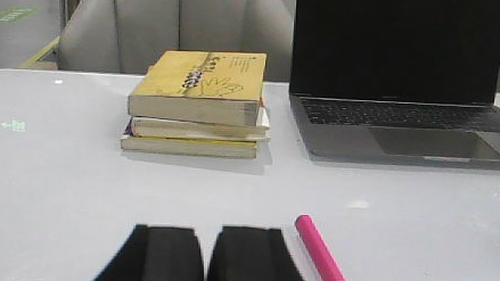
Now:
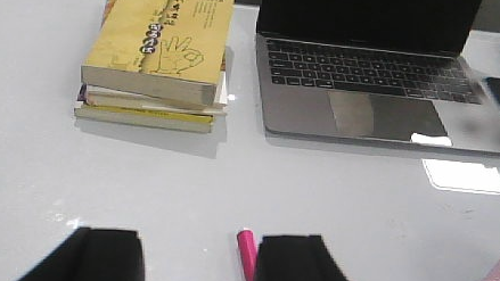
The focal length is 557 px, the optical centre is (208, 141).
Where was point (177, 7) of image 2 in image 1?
[213, 63]
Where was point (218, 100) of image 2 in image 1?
[260, 124]
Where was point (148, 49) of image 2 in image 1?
[190, 85]
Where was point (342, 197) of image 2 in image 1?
[401, 200]
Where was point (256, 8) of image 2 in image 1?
[286, 83]
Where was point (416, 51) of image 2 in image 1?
[448, 103]
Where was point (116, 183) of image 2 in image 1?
[165, 193]
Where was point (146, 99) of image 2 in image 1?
[190, 127]
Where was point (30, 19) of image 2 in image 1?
[76, 93]
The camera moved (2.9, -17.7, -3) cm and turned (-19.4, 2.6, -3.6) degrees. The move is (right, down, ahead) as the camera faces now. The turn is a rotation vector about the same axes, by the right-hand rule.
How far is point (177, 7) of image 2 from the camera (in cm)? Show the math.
Match in image 1: (213, 63)
Lens distortion: small
Corrected for the turn = (213, 63) rotated by (19.4, -2.6, 3.6) degrees = (198, -148)
Shift in y = -148 - 7 = -155 px
Pixels from centre = -148 - 141 = -289 px
Depth = (focal length × move down - pixels from centre × move ahead) / shift = (557 × (-17.7) - (-289) × (-3)) / (-155) = (-9858.9 - 867) / (-155) = -10725.9 / (-155) = 69.2 cm
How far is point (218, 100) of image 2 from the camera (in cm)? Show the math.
Match in image 1: (260, 124)
Lens distortion: small
Corrected for the turn = (260, 124) rotated by (19.4, -2.6, 3.6) degrees = (244, -71)
Shift in y = -71 - 100 = -171 px
Pixels from centre = -71 - 141 = -212 px
Depth = (focal length × move down - pixels from centre × move ahead) / shift = (557 × (-17.7) - (-212) × (-3)) / (-171) = (-9858.9 - 636) / (-171) = -10494.9 / (-171) = 61.4 cm
